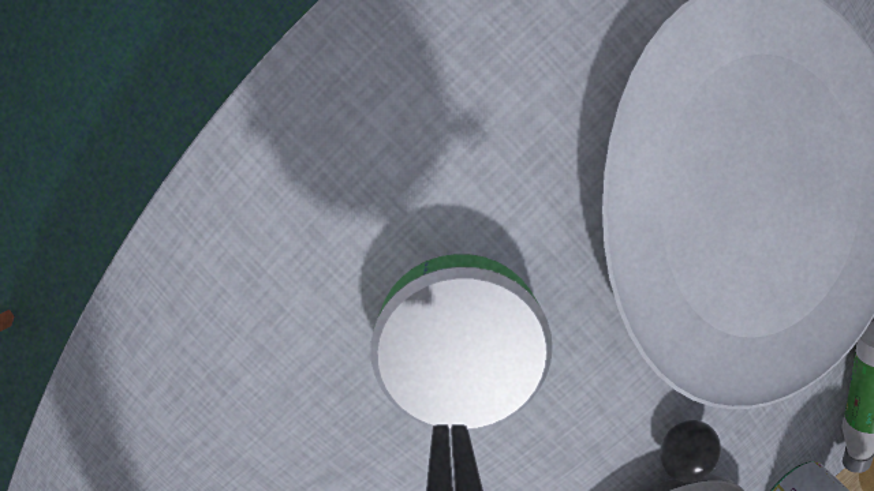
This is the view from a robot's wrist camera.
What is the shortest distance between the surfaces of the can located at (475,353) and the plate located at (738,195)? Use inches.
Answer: 1.4 inches
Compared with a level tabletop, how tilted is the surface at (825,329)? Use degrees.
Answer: 23 degrees
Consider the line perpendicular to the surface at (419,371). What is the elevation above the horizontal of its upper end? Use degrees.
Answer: 90 degrees
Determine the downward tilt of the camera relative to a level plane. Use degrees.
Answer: 78 degrees
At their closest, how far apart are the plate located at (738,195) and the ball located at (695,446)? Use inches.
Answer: 0.6 inches
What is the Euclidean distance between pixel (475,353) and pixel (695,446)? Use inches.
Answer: 5.9 inches
